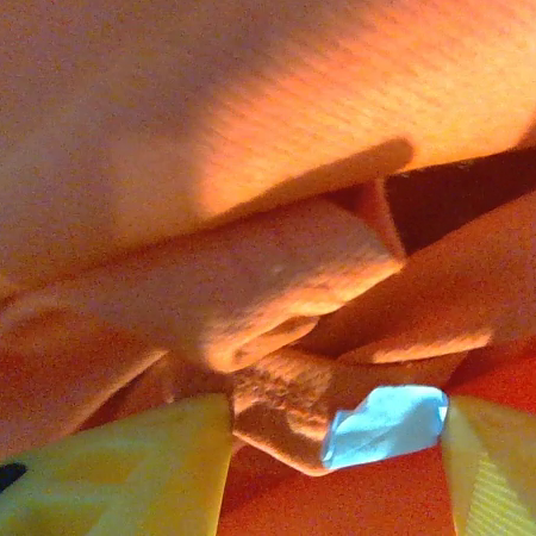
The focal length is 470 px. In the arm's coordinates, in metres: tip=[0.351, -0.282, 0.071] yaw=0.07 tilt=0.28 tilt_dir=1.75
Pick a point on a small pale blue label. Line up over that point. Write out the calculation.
Small pale blue label: at (384, 425)
Spot straight below the gripper: (333, 419)
Error right in the picture ≈ 0.010 m
Error up in the picture ≈ 0.000 m
Picture right, in the arm's axes = (cos(yaw), sin(yaw)) = (cos(0.07), sin(0.07)) = (0.998, 0.070)
Picture up, in the arm's axes = (-sin(yaw), cos(yaw)) = (-0.070, 0.998)
Move = error right · picture right + error up · picture up = 0.010 · (0.998, 0.070) + 0.000 · (-0.070, 0.998) = (0.010, 0.001) m
Goal = tip + move = (0.351, -0.282) + (0.010, 0.001) = (0.361, -0.281) m
Distance to move = √(0.010² + 0.001²) = 0.010 m
Lined up before moving (within 0.02 m)? 0.010 < 0.02, so yes
